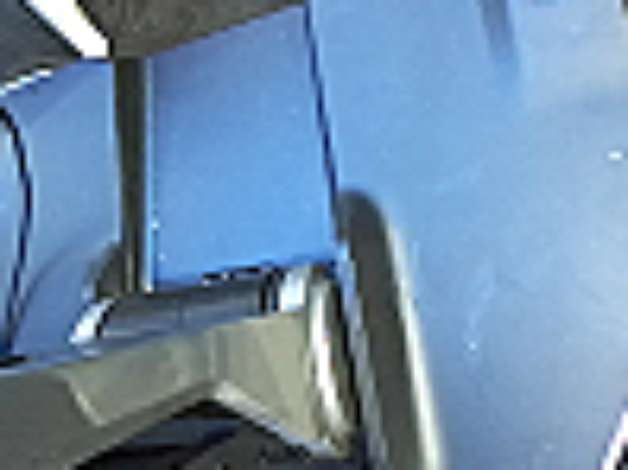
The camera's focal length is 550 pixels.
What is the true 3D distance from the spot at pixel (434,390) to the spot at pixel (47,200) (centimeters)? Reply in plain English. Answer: Roughly 39.1 cm in a straight line.
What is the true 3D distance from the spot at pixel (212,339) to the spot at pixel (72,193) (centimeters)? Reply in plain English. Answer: Roughly 32.8 cm in a straight line.
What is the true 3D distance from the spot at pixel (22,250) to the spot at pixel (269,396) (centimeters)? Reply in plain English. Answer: Roughly 34.7 cm in a straight line.
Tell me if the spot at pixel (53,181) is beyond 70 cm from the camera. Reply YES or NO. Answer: NO.
